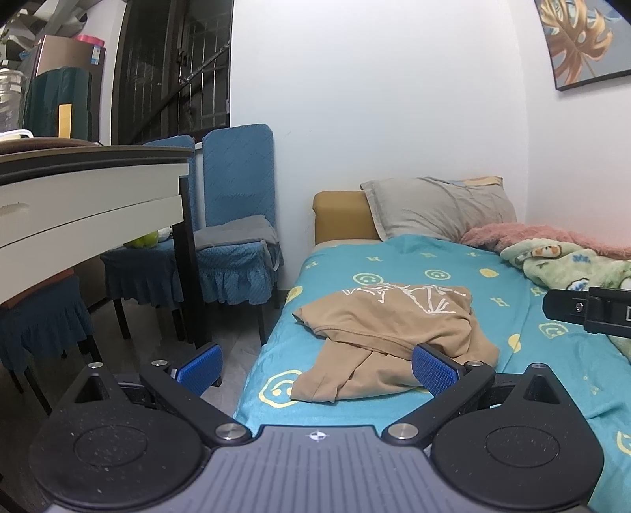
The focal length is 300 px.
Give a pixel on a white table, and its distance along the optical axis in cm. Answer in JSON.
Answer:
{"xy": [87, 205], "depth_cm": 38.2}

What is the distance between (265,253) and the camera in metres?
1.066

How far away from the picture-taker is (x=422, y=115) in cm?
116.8

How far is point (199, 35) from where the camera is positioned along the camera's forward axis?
1209mm

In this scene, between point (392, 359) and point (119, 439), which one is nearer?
point (119, 439)

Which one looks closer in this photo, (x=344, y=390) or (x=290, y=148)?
(x=344, y=390)

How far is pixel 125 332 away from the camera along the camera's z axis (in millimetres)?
1156

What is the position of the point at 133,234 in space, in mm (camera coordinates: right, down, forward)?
(-389, -86, 530)

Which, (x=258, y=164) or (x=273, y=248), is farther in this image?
(x=258, y=164)

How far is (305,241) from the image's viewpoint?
141.9 cm

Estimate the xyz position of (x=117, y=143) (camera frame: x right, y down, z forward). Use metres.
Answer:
(-1.294, -0.846, 1.429)

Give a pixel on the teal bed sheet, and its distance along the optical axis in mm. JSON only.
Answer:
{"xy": [434, 257], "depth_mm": 929}

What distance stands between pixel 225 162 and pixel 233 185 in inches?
4.81

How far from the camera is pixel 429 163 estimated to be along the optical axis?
1.236 meters

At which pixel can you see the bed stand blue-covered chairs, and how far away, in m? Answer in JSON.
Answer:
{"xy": [233, 221], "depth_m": 1.336}

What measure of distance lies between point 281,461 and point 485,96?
1620mm

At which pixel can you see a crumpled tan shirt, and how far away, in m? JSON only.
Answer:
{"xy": [391, 328], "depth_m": 0.451}

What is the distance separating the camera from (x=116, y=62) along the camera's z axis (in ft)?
3.989

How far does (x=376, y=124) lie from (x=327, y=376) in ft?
3.955

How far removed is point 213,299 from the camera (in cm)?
109.5

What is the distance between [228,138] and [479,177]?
4.034ft

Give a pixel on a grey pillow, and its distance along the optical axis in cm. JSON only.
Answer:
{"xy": [438, 205], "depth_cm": 108.6}

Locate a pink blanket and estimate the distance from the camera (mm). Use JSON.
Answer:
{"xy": [544, 235], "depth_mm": 743}
